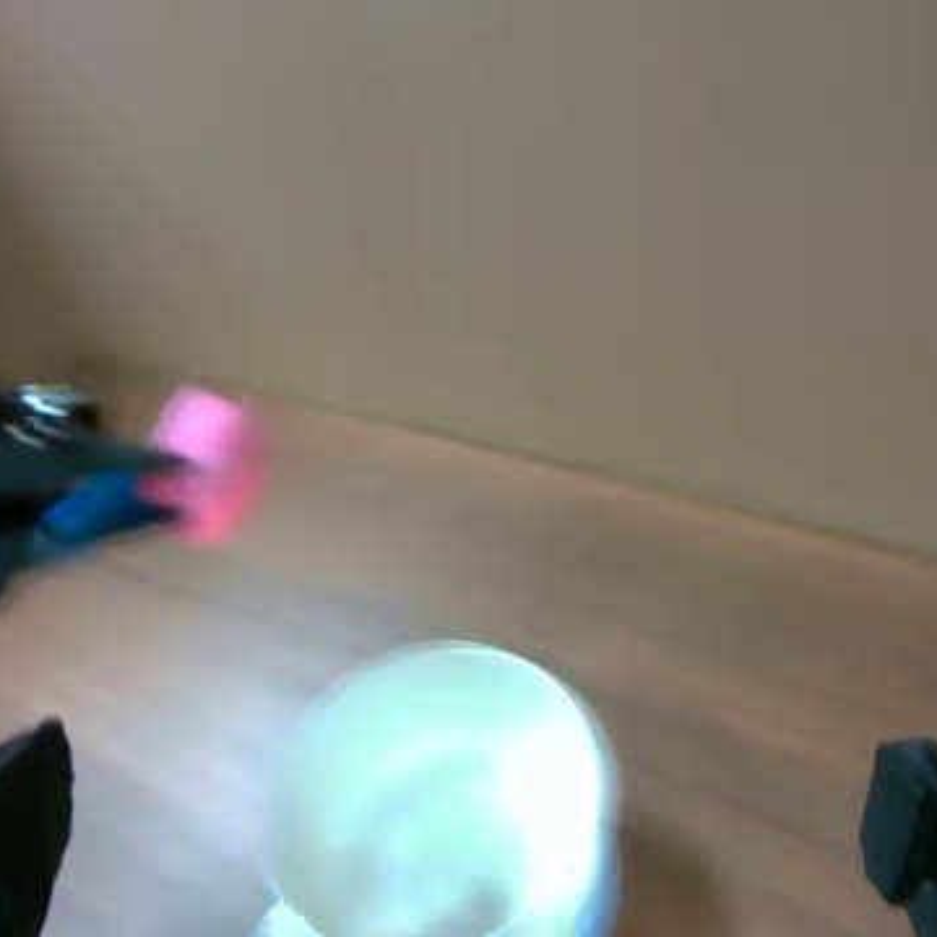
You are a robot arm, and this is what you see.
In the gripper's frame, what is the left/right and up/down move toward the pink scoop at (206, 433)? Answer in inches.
The in-plane displacement from the gripper axis to the pink scoop at (206, 433) amounts to 5.1 in to the left and 3.0 in down.
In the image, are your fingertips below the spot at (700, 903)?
No.
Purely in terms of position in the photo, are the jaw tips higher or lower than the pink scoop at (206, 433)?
The jaw tips are lower in the photo.
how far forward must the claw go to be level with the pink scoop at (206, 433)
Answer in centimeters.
Still 28.5 cm.
